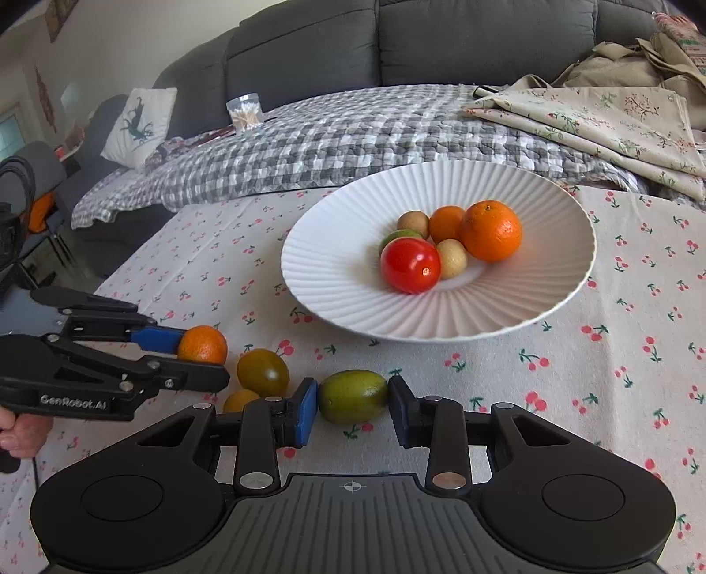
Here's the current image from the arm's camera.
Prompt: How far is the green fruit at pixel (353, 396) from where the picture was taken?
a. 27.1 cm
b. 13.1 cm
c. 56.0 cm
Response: b. 13.1 cm

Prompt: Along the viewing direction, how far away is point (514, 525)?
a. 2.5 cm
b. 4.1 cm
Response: b. 4.1 cm

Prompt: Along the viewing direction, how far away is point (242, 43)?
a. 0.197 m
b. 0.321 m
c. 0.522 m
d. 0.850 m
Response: d. 0.850 m

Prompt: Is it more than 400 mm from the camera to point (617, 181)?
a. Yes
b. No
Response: b. No

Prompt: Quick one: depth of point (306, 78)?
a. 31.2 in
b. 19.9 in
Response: a. 31.2 in

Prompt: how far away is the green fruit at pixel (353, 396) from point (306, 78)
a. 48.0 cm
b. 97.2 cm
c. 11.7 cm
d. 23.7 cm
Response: b. 97.2 cm

